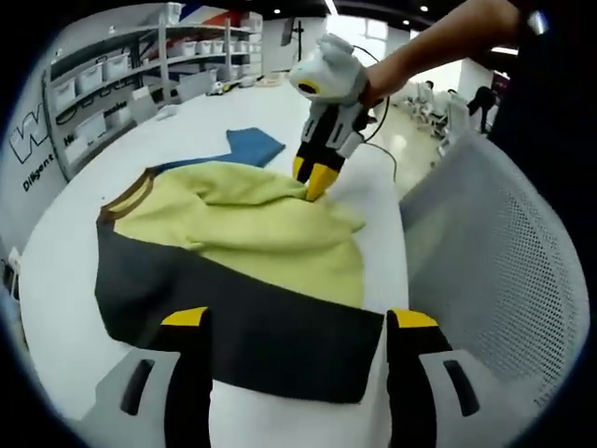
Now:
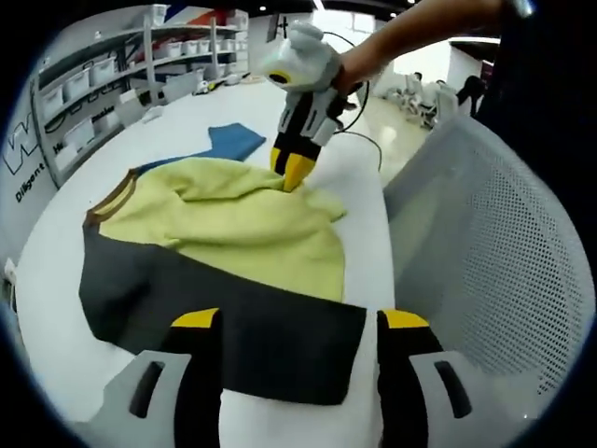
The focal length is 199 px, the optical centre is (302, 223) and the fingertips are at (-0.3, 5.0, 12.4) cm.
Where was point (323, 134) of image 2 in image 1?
[348, 147]
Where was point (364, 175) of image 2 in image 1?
[381, 188]
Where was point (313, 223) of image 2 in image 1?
[336, 234]
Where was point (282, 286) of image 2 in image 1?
[306, 292]
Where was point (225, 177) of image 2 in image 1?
[248, 183]
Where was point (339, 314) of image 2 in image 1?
[355, 318]
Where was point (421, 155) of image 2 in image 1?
[436, 172]
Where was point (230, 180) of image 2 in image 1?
[254, 186]
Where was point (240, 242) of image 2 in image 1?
[265, 249]
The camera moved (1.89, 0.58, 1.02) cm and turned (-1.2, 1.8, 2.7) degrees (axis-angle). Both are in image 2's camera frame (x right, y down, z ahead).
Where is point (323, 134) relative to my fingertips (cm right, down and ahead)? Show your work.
In image 1: (348, 147)
Lens distortion: too large to triangulate
Depth by eye: about 20.0 cm
Right of the camera: about 2.2 cm
Down from the camera: about -9.7 cm
Offset = (right, down, depth) - fingertips = (2.2, -9.7, 20.0) - (-0.3, 5.0, 12.4) = (2.5, -14.7, 7.6) cm
Would the fingertips close on that exact spot? no
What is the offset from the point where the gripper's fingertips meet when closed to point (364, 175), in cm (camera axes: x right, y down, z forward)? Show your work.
In image 1: (381, 188)
Lens distortion: small
With the camera's turn undone = (381, 188) rotated by (1.2, -1.8, -2.7) degrees = (372, 181)
Shift in x = 372 - 364 = 8 px, too small to triangulate
Depth by eye: about 29.7 cm
Right of the camera: about 9.7 cm
Down from the camera: about -7.6 cm
Offset = (right, down, depth) - fingertips = (9.7, -7.6, 29.7) - (-0.3, 5.0, 12.4) = (10.0, -12.6, 17.3) cm
Would the fingertips close on that exact spot? no
